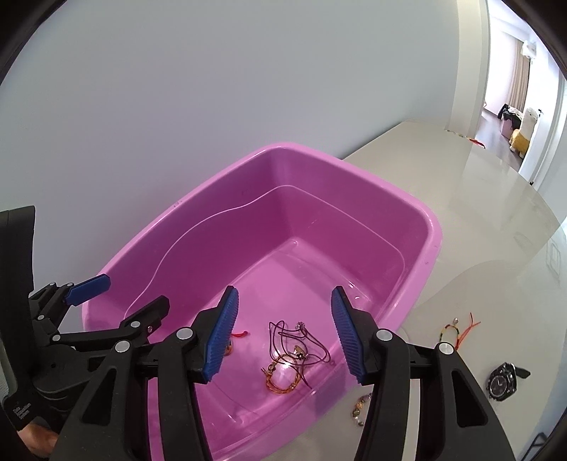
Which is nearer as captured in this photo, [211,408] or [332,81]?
[211,408]

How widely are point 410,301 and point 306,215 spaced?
0.222 meters

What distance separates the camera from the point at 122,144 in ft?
0.717

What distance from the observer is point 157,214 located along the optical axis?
32.1 centimetres

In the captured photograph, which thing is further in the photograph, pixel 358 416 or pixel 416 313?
pixel 416 313

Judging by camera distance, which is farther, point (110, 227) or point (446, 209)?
point (446, 209)

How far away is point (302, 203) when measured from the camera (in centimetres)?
31.9

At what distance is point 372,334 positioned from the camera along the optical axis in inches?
3.13

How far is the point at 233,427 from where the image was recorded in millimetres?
224

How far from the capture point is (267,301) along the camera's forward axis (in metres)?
0.339

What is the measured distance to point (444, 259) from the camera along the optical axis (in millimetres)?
329

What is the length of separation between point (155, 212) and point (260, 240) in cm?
18.7

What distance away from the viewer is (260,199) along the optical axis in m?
0.311

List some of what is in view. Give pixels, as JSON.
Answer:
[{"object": "red-cord bracelet", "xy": [457, 328]}, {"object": "gold chain bracelet", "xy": [280, 378]}, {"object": "black wristwatch", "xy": [503, 381]}, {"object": "dark cord necklace", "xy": [294, 335]}]

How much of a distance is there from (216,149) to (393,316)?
13.49 inches

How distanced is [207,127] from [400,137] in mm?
607

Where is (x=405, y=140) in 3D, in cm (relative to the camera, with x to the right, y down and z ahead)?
(39.4, -33.2, 57.5)

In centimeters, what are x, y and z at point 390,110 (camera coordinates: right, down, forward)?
(36.3, -44.9, 58.3)
